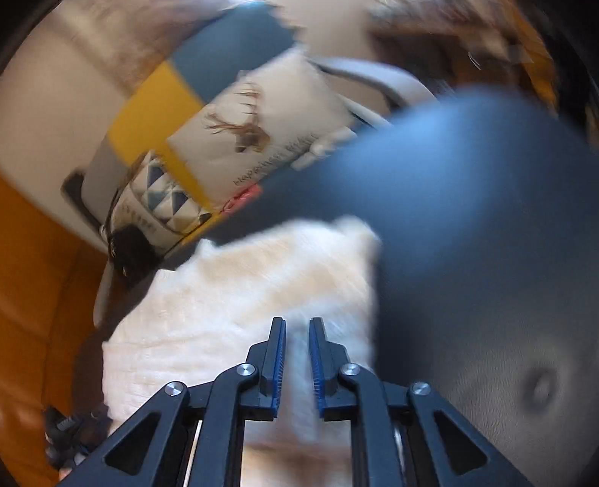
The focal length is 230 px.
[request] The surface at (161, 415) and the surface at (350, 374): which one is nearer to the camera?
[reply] The surface at (161, 415).
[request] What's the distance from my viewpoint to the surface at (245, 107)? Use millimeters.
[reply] Approximately 519mm.
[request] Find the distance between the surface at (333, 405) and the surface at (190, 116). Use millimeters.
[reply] Approximately 739mm.
